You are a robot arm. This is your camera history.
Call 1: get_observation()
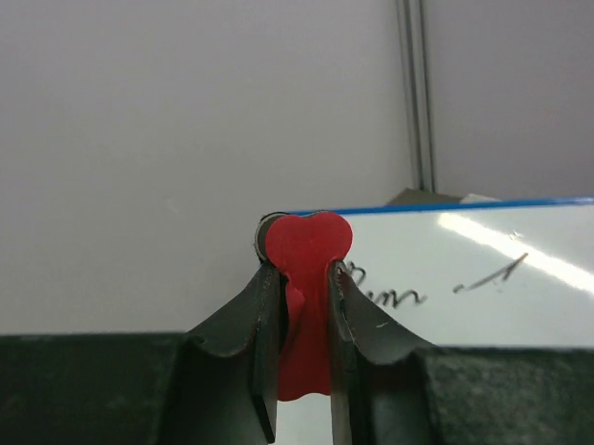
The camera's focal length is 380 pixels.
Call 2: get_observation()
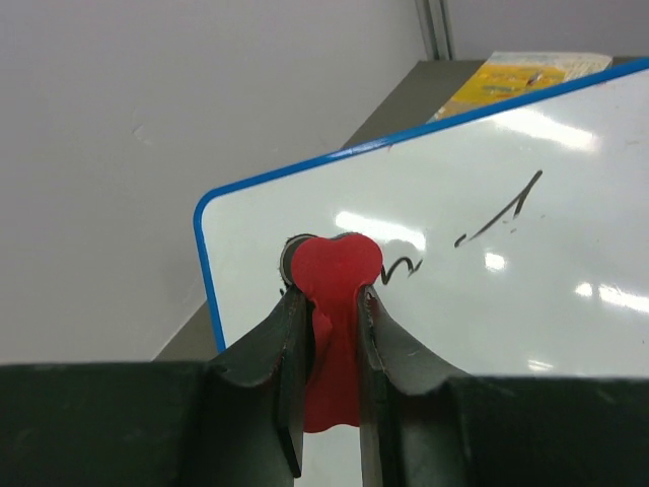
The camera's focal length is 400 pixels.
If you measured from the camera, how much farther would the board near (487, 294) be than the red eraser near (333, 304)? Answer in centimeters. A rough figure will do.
10
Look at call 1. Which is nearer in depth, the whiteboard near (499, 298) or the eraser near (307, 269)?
eraser
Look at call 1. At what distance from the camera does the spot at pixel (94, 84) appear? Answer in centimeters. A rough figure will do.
31
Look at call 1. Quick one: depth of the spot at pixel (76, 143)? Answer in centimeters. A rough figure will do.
31
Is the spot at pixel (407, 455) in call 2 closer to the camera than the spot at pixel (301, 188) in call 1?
Yes.
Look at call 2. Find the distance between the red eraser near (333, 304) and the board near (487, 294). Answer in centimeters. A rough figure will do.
13
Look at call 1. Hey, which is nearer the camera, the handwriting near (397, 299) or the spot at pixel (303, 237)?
spot at pixel (303, 237)
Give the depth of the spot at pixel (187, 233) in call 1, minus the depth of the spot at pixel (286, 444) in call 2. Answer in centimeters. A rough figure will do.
33
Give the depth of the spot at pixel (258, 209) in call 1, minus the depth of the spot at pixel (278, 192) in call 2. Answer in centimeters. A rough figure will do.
21
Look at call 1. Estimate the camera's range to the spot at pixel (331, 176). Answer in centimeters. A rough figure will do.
53
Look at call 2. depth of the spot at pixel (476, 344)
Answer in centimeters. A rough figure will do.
23
